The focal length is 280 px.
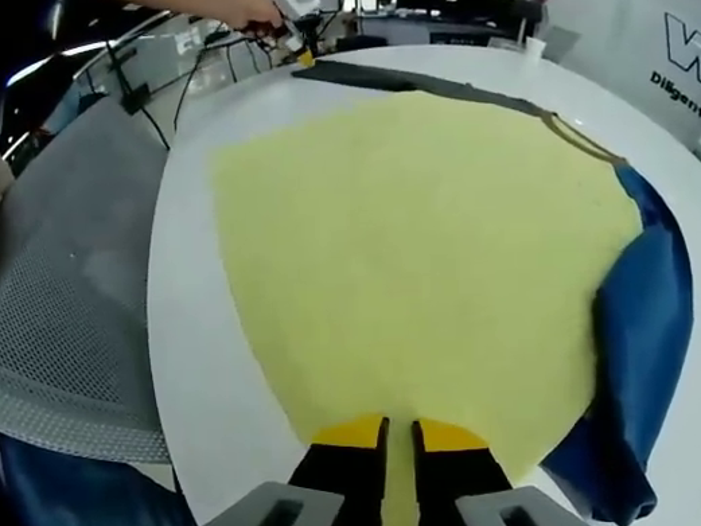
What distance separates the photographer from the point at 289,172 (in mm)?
242

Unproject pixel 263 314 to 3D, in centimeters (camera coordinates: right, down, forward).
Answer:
(-5.1, 2.9, 15.9)

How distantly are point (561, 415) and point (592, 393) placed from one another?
2.5cm

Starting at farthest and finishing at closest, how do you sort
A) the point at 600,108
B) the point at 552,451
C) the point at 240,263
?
1. the point at 600,108
2. the point at 240,263
3. the point at 552,451

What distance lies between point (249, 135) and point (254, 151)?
5.3 cm

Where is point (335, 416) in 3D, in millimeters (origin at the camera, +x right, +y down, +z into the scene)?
(-9, 71, 119)

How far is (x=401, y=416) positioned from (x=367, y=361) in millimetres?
32

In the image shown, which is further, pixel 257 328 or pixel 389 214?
pixel 389 214

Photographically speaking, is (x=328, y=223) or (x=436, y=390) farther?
(x=328, y=223)

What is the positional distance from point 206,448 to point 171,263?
0.146 meters

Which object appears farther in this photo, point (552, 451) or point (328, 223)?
point (328, 223)

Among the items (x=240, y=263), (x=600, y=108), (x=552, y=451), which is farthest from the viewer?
(x=600, y=108)

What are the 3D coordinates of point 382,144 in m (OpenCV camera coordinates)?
(0.027, -0.113, 0.253)

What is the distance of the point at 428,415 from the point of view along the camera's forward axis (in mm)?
113

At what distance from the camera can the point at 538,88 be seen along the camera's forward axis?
0.389m

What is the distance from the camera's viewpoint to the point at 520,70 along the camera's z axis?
0.475 metres

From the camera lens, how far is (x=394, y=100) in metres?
0.328

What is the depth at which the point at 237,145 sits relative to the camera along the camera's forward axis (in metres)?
0.301

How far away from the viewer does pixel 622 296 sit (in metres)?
0.113

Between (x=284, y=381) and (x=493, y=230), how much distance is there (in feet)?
0.521

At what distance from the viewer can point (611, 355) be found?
0.320 feet

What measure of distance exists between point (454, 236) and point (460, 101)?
0.827 ft

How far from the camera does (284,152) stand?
267 mm
